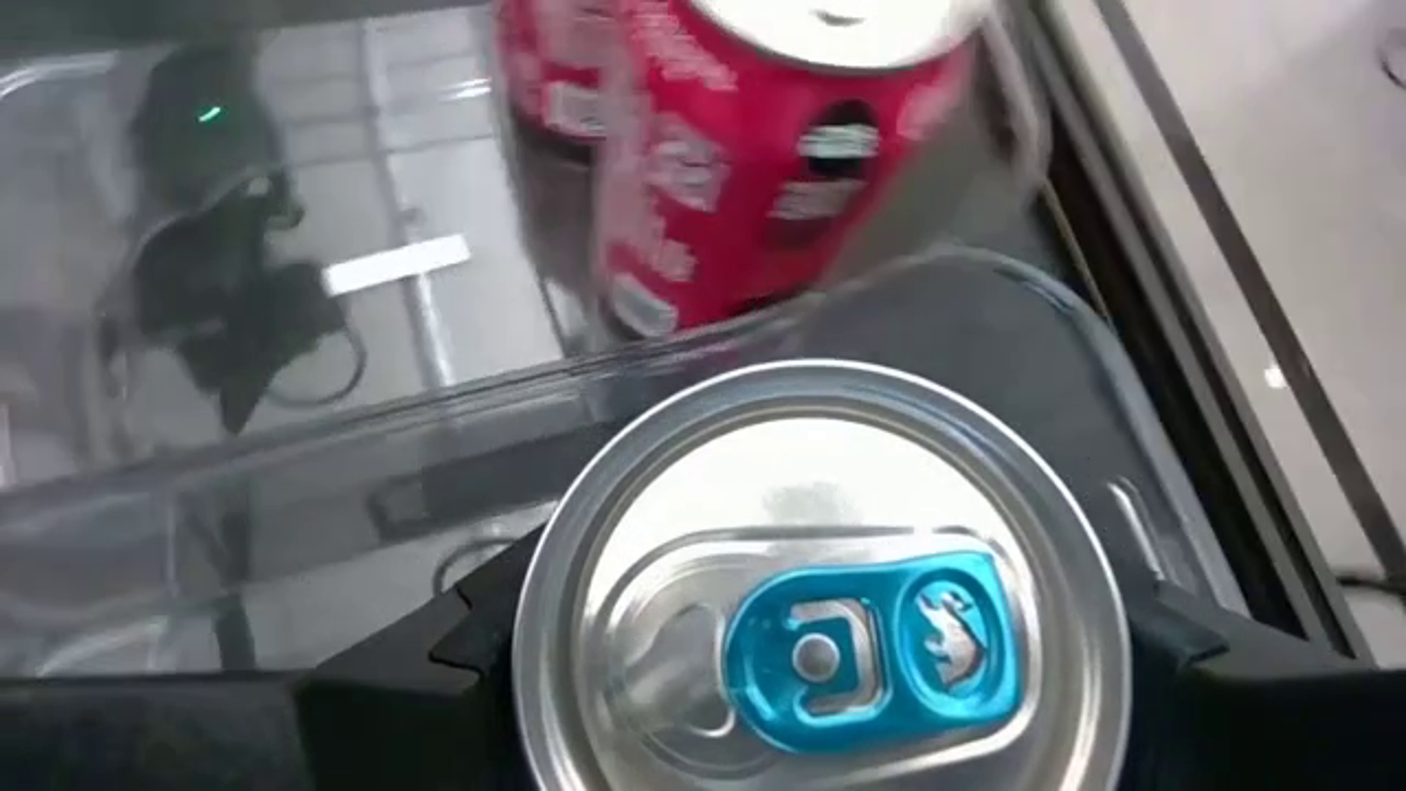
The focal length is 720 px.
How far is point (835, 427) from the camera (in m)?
0.08
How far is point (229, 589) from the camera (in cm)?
18.9
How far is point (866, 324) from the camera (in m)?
0.24
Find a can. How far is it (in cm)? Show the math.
Location: (802, 583)
Opposite edges: (525, 576), (1109, 573)
Apparent span = √((1109 − 525)² + (576 − 573)²) = 584 px
Physical span ≈ 5.8 cm
Distance from the camera = focal length × physical span ÷ apparent span = 720 × 5.8 ÷ 584 = 7.2 cm
